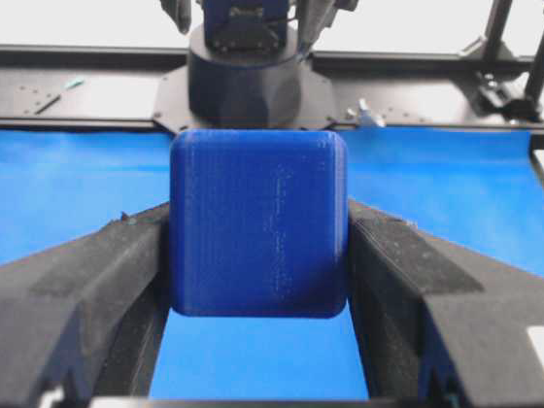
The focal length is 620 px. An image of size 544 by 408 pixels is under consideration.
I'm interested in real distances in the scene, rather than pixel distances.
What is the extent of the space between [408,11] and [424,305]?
2.906ft

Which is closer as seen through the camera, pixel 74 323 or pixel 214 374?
pixel 74 323

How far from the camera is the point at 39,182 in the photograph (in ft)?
1.975

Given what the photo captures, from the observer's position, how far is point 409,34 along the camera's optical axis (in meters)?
0.905

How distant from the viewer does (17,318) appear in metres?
0.089

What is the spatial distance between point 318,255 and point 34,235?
18.56 inches

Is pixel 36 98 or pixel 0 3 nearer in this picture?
pixel 36 98

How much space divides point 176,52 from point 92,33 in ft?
0.544

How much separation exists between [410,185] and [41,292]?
0.559 m

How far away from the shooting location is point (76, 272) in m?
0.104

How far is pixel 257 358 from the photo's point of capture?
47.0 cm

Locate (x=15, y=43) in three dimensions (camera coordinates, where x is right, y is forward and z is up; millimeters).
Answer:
(-331, 780, 207)

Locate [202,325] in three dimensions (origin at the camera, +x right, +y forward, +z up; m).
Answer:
(-0.055, 0.490, -0.096)

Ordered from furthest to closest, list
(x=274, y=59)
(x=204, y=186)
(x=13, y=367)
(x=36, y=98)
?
(x=36, y=98), (x=274, y=59), (x=204, y=186), (x=13, y=367)

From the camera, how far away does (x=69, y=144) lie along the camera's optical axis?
2.094ft

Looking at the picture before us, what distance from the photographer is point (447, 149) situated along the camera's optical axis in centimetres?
65.5

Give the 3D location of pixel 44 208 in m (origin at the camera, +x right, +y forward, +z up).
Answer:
(-0.214, 0.575, -0.004)

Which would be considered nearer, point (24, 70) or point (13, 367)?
point (13, 367)

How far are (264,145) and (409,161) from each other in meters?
0.536

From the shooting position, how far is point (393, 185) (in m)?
0.623

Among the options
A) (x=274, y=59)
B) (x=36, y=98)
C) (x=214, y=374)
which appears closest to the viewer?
(x=214, y=374)

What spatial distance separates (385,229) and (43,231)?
48.2 centimetres

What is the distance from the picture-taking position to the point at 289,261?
134 millimetres
